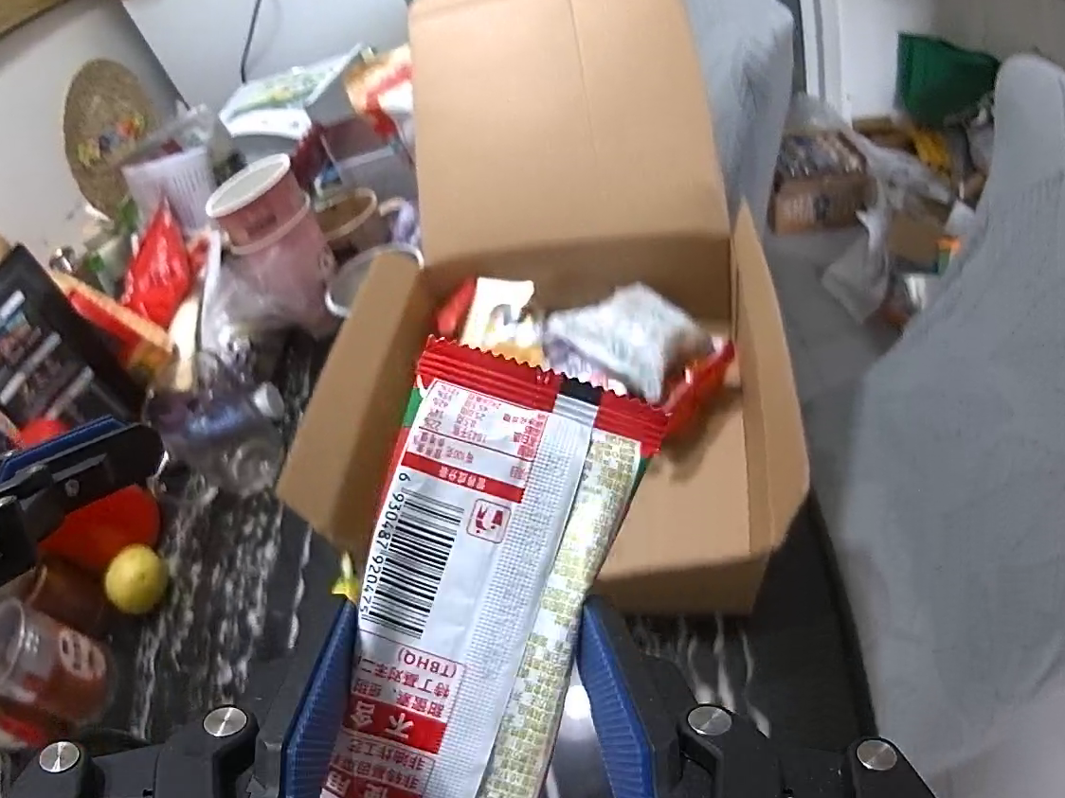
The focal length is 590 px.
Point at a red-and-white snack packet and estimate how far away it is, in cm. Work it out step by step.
Pixel: (518, 467)
Endpoints: (359, 607), (568, 677)
Span in pixels = √((568 - 359)² + (677 - 607)²) = 220 px
True span ≈ 4.5 cm
Distance from the camera = focal length × true span / span in pixels = 590 × 4.5 / 220 = 12.1 cm
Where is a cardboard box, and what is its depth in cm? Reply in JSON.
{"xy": [566, 154], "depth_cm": 37.6}
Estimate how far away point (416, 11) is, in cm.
39.4
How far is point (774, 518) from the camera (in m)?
0.24
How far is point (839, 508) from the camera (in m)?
0.55
